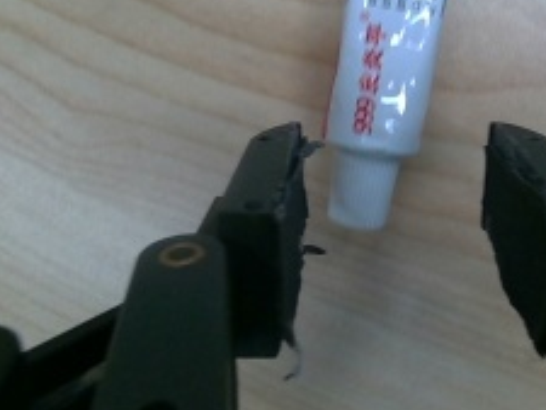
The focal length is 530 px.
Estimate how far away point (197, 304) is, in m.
0.061
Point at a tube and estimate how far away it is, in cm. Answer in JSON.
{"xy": [389, 30], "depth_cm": 10.6}
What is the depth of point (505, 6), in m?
0.124
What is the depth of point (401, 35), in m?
0.107
